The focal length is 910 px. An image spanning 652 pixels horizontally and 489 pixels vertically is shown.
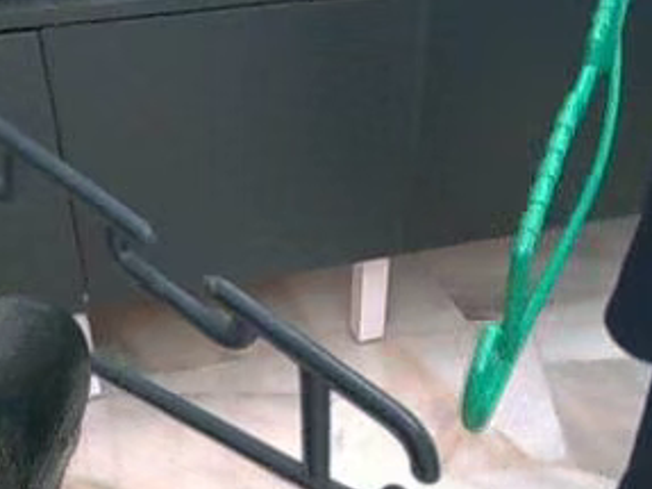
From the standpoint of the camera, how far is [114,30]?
0.824 m

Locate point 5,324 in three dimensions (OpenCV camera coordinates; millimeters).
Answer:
(-32, 8, 91)

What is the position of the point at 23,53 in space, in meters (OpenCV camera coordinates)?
(-0.262, -0.165, 0.810)

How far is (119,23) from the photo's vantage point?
0.823 m

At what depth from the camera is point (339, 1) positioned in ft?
2.854

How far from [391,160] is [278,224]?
0.456 ft

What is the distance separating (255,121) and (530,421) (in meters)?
0.528

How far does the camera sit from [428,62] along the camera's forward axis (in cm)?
93.6

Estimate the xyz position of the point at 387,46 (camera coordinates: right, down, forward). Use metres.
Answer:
(0.061, -0.190, 0.912)

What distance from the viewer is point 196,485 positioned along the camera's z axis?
106.0cm

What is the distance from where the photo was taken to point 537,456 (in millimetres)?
1097

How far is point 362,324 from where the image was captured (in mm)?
1263

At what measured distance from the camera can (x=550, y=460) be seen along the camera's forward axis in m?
1.090

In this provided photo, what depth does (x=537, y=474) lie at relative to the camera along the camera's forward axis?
107.3cm
